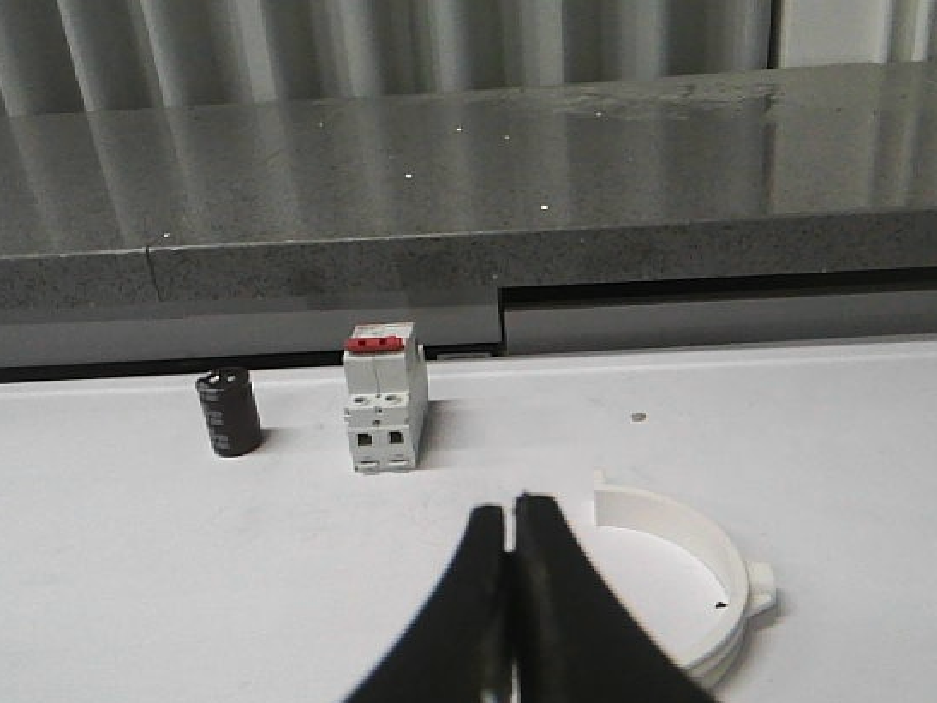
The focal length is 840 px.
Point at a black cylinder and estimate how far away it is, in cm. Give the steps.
Pixel: (225, 390)
Opposite edges: (219, 368), (241, 455)
Span in the image = sqrt((241 - 219)**2 + (455 - 368)**2) = 90 px
Physical span ~ 5.3 cm
Depth = focal length * physical span / span in the image = 840 * 5.3 / 90 = 49.5 cm
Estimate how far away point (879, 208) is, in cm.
53.6
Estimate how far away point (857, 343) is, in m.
0.58
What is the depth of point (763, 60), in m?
1.06
